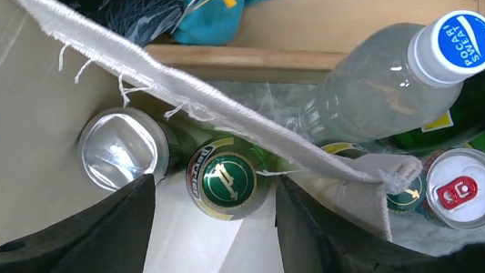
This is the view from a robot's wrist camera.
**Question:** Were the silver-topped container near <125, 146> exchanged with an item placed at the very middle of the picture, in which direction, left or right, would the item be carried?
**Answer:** left

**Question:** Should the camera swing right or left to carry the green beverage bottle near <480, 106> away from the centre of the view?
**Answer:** left

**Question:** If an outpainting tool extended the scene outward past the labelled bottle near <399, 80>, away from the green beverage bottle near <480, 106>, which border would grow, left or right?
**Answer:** left

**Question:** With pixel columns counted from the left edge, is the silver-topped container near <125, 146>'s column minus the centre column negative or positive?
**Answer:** negative

